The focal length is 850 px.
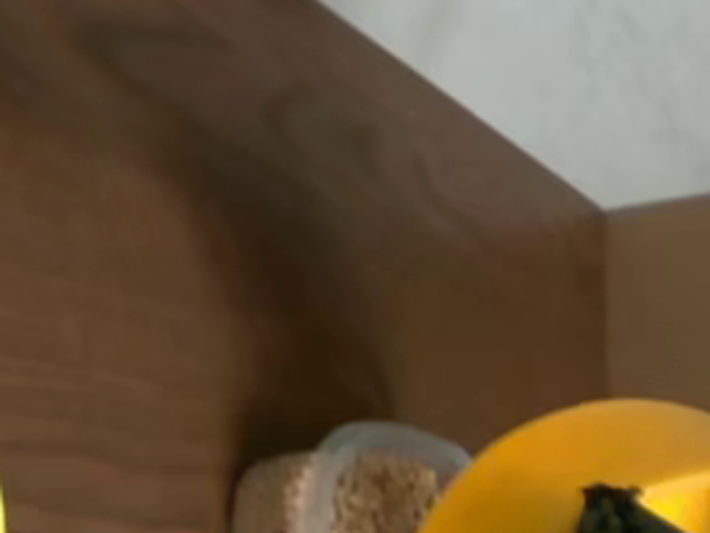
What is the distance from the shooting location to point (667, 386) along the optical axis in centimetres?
89.3

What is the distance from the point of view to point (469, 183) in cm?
72.0

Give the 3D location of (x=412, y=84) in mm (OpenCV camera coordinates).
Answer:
(42, -140, 655)

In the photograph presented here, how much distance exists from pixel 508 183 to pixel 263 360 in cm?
38.4

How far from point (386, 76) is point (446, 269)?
15.5cm

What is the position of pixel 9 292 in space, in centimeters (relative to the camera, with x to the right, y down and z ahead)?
(-14.7, 1.1, 34.4)

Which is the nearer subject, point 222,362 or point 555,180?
point 222,362

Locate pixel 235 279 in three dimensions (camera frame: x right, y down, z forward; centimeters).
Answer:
(-6.7, 0.7, 46.6)

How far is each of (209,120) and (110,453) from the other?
18.7 cm

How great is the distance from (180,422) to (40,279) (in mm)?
109

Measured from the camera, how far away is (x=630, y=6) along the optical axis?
0.566m

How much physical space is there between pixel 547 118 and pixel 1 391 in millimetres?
543

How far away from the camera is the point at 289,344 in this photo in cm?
50.0

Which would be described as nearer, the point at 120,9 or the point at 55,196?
the point at 55,196

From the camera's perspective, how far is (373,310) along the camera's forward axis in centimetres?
57.8

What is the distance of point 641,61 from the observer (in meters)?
0.637

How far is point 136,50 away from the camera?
41.9 centimetres

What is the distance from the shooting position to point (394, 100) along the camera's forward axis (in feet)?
2.066

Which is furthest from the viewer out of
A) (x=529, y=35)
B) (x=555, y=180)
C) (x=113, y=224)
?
(x=555, y=180)

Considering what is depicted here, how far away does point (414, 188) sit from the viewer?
25.31 inches

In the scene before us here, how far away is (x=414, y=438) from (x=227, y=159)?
18.6 cm

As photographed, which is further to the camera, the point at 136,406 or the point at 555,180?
the point at 555,180

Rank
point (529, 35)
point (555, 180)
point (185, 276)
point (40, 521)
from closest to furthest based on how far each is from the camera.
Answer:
point (40, 521) < point (185, 276) < point (529, 35) < point (555, 180)
